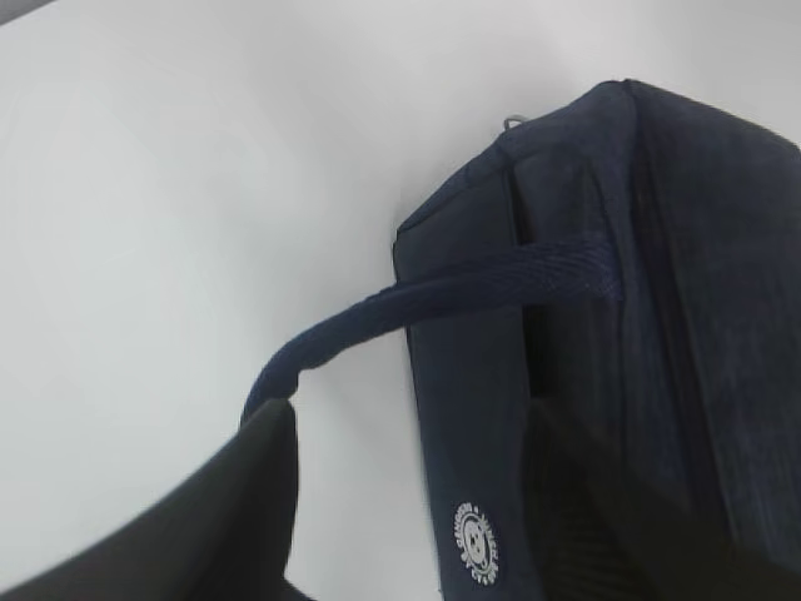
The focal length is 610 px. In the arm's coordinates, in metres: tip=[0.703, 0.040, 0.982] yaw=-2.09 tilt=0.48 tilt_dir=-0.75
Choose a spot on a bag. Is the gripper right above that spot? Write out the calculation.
Bag: pixel (613, 487)
Where the gripper would land: (358, 379)
Error right in the image ≈ 0.022 m
Error up in the image ≈ -0.001 m
Image right, in the arm's axes = (cos(yaw), sin(yaw)) = (cos(-2.09), sin(-2.09)) = (-0.496, -0.868)
Image up, in the arm's axes = (-sin(yaw), cos(yaw)) = (0.868, -0.496)
Move = error right * image right + error up * image up = 0.022 * (-0.496, -0.868) + (-0.001) * (0.868, -0.496) = (-0.012, -0.019) m
Target = tip + move = (0.703, 0.040) + (-0.012, -0.019) = (0.691, 0.021) m
Length of the move = sqrt((-0.012)^2 + (-0.019)^2) = 0.022 m
Lined up (within 0.02 m)? 0.022 >= 0.02, so no
